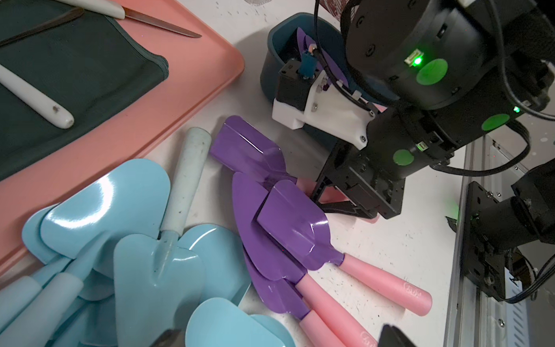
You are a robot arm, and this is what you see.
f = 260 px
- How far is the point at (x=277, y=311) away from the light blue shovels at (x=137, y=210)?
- 14.1 centimetres
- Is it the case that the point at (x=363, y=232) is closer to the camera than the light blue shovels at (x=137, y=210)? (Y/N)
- N
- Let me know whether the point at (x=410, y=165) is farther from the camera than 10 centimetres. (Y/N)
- Y
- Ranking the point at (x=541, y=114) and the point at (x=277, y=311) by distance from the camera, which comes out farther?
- The point at (x=277, y=311)
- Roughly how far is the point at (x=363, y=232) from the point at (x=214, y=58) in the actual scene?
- 28.9 centimetres
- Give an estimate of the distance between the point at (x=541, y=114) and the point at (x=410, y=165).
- 7.9 centimetres
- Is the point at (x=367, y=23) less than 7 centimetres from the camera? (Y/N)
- N
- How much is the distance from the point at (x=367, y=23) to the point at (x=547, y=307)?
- 51.7 centimetres
